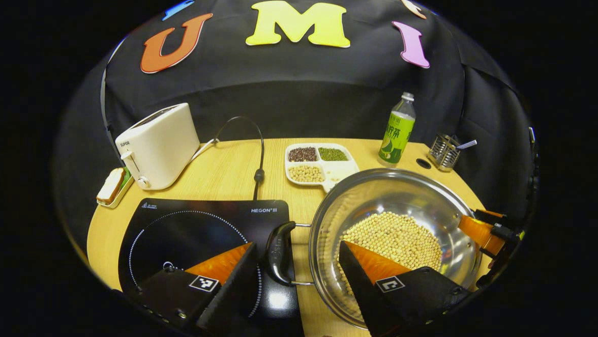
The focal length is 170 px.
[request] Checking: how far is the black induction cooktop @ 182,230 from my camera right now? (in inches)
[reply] 6.0 in
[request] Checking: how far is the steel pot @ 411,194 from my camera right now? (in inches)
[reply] 8.0 in
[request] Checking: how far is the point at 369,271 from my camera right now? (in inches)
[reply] 3.2 in
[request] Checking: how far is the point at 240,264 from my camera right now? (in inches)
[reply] 3.7 in
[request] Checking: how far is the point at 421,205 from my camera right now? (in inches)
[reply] 7.7 in
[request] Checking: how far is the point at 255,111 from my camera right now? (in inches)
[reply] 19.0 in
